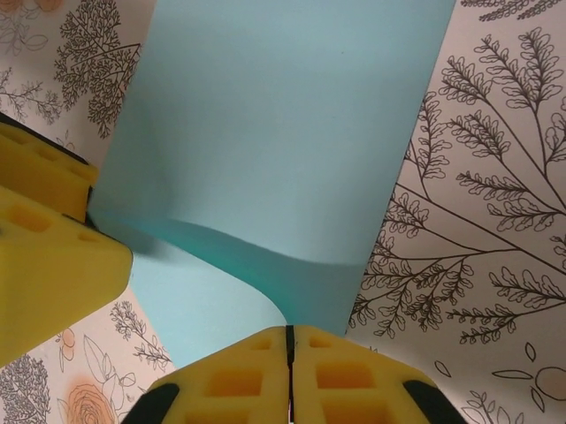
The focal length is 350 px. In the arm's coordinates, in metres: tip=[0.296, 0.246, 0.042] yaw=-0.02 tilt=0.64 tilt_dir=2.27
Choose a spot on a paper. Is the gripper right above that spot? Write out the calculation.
Paper: pixel (258, 132)
Spot straight below the gripper: (325, 316)
Offset right in the image ~ -0.023 m
Offset up in the image ~ 0.067 m
Image right, in the arm's axes = (cos(yaw), sin(yaw)) = (cos(-0.02), sin(-0.02)) = (1.000, -0.020)
Image up, in the arm's axes = (-sin(yaw), cos(yaw)) = (0.020, 1.000)
Move = offset right * image right + offset up * image up = -0.023 * (1.000, -0.020) + 0.067 * (0.020, 1.000) = (-0.022, 0.067) m
New position = tip + move = (0.296, 0.246) + (-0.022, 0.067) = (0.274, 0.313) m
Distance to move = sqrt((-0.022)**2 + 0.067**2) = 0.071 m
Lined up (within 0.02 m)? 0.071 >= 0.02, so no
